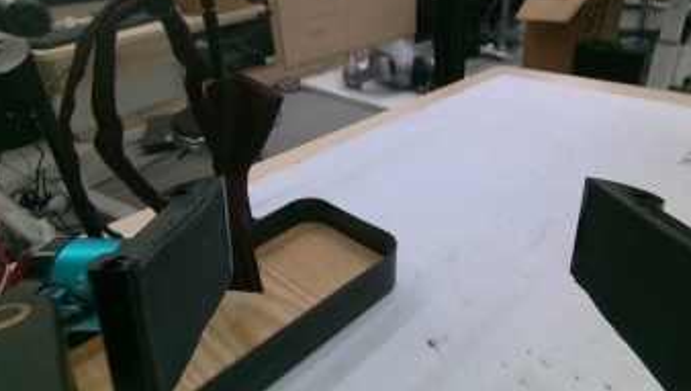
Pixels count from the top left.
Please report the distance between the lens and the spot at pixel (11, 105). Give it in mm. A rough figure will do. 2190 millimetres
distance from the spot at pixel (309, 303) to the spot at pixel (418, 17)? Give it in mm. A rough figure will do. 3611 millimetres
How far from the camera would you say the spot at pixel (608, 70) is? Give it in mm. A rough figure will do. 1956 millimetres
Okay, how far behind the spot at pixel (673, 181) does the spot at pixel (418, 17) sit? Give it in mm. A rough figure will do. 3126 millimetres
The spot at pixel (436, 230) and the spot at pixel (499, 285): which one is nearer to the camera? the spot at pixel (499, 285)
